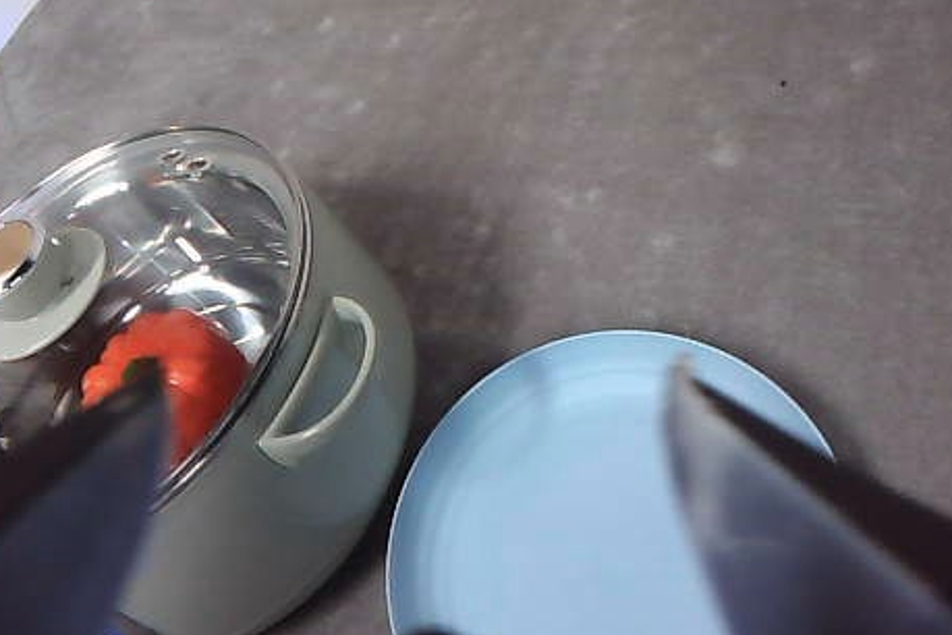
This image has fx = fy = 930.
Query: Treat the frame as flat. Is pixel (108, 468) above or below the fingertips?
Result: Below
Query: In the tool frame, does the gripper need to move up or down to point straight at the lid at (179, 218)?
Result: Down
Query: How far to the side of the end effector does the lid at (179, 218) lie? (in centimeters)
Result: Left 13.3 cm
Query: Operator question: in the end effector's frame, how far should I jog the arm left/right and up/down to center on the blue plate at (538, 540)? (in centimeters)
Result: Right 5.5 cm, down 22.2 cm
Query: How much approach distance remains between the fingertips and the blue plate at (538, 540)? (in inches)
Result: Roughly 9.0 in
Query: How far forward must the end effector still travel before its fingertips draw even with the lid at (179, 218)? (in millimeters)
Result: Roughly 369 mm
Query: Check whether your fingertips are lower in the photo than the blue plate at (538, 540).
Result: No
